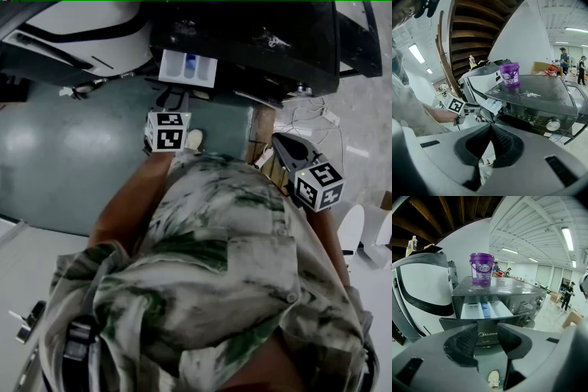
Distance of the handle @ (485, 273) relative to the dark grey washing machine @ (518, 296)? Answer in centimetres. A rough figure will do. Number only.

24

How far from the point at (511, 286) is the point at (453, 298)? Answer in centimetres. A rough figure will do. Number only.

32

How far off is the handle @ (485, 273) from whoever took this picture? Answer in centimetres. A rough figure will do. Number only.

36

